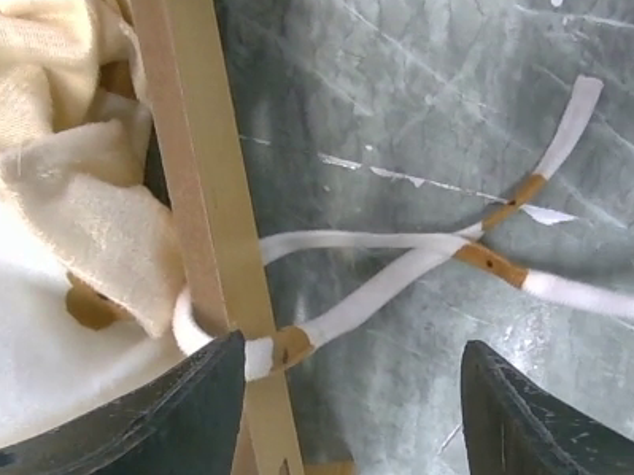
[request] I need to line up with the wooden corner post near [208, 197]. How far sideways (inches)? Number only. Use signs: + is left.
[reply] 1.6
[request] how far do I still have to push forward to be even with the wooden corner post near [208, 197]
(Unit: inches) Number only.
[reply] 1.7
